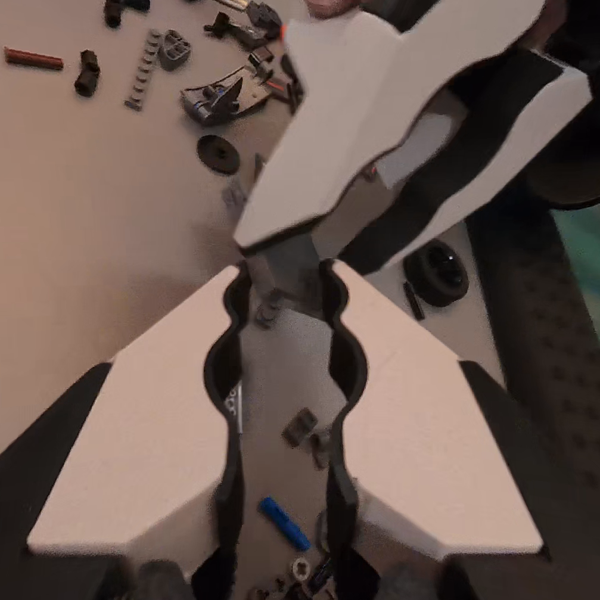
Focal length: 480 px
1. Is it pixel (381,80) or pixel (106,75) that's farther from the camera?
Pixel (106,75).
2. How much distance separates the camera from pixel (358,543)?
Approx. 7 cm.
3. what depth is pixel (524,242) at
Approx. 36 cm.
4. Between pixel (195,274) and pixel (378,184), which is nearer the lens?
Pixel (195,274).
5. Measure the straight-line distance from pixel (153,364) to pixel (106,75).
Approx. 20 cm.
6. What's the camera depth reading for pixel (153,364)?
Approx. 9 cm.
